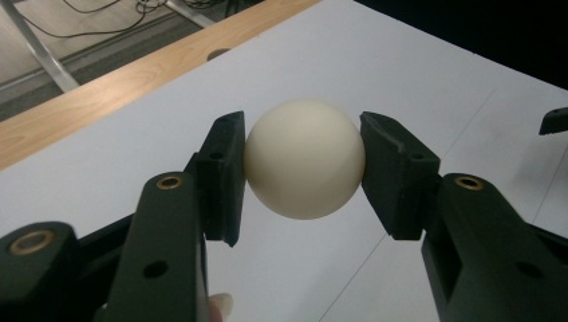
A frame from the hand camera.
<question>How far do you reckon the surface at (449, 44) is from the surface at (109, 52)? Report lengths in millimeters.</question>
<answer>1672 millimeters.</answer>
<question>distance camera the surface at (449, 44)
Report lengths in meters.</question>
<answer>0.440 meters.</answer>
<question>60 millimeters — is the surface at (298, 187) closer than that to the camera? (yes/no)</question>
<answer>No.</answer>
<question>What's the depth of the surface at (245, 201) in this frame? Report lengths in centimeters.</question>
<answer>26.4 centimeters.</answer>
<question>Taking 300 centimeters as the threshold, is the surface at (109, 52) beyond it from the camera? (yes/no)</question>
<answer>No.</answer>
